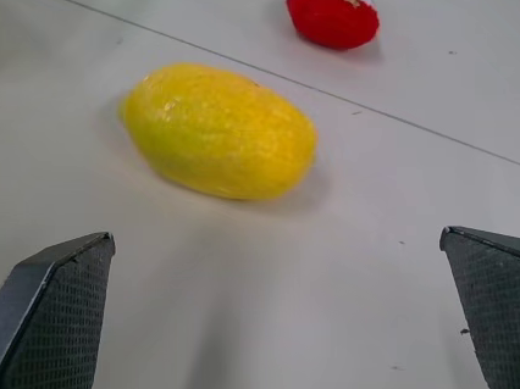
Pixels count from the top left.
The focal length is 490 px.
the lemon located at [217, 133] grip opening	1.9 inches
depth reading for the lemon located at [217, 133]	7.0 inches
